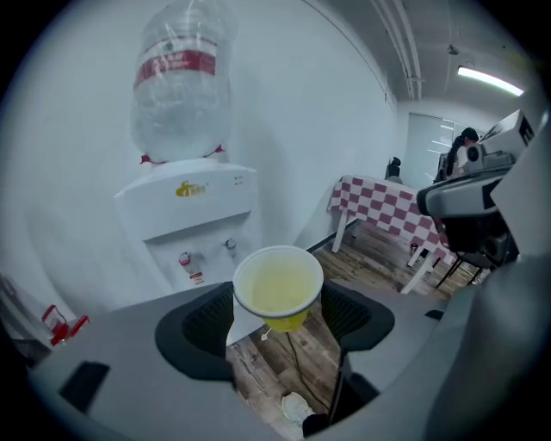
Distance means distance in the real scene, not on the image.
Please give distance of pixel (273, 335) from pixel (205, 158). Approximately 846 millimetres.
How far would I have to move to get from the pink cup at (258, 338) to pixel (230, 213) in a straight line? I don't see the pink cup anywhere in the frame.
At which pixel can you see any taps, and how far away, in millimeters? (230, 246), 282 millimetres
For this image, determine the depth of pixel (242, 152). Approximately 480 millimetres.
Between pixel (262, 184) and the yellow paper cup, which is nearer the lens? The yellow paper cup.
